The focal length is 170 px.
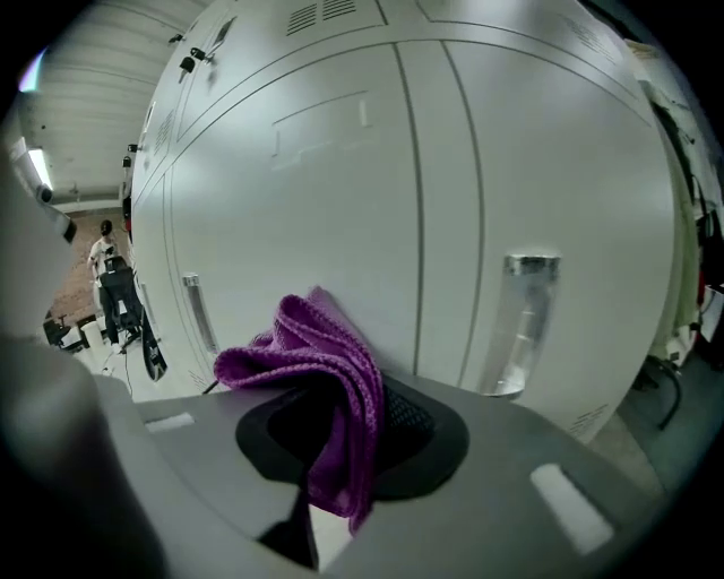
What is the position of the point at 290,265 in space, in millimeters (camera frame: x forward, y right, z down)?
(105, -45, -15)

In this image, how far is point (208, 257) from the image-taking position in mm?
126

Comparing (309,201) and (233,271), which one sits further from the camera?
(233,271)

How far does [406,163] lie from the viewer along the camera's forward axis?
0.07m

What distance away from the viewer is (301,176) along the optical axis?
3.46 inches

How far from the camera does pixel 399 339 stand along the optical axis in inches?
3.94

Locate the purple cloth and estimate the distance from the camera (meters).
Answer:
(322, 356), 0.081 meters

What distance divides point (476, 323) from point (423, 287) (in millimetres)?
39

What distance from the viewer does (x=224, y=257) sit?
120mm

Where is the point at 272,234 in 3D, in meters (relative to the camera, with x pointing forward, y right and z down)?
(0.103, -0.058, -0.035)

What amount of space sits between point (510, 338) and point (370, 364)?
87 mm

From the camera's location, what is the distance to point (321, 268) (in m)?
0.10

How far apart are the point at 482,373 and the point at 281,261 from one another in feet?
0.50

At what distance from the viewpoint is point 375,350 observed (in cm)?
10.6

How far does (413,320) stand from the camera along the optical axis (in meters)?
0.10

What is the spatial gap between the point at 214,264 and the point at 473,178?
0.651 ft

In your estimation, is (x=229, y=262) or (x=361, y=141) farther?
(x=229, y=262)
